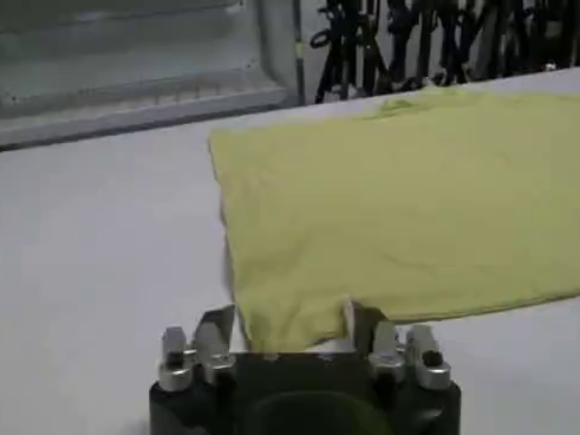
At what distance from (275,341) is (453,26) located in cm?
146.6

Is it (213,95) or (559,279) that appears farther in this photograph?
(213,95)

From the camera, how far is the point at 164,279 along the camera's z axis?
0.926 feet

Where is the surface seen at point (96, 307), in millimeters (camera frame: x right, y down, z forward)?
(-133, 62, 258)

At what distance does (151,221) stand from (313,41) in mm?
1199

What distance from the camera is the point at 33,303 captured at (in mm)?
267

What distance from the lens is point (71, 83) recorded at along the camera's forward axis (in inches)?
50.04

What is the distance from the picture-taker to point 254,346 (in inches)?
8.73

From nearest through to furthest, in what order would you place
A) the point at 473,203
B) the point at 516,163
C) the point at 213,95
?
the point at 473,203 < the point at 516,163 < the point at 213,95

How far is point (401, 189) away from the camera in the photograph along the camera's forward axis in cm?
37.6

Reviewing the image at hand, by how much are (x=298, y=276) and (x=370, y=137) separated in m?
0.29

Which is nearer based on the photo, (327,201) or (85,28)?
(327,201)

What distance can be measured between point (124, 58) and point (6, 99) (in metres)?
0.41

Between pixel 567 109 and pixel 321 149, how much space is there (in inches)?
13.55

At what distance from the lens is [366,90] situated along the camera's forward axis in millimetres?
1171

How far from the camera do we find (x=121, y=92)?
1203mm

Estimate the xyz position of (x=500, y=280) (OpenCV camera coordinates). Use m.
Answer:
(0.135, 0.041, 0.258)

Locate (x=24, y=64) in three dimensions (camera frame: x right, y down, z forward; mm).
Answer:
(-861, -495, 1211)

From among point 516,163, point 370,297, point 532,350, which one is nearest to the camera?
point 532,350

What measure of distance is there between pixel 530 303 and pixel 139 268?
10.54 inches

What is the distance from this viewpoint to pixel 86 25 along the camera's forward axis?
1.21m

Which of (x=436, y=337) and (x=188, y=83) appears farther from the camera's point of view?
(x=188, y=83)

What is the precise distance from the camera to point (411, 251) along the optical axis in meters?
0.29
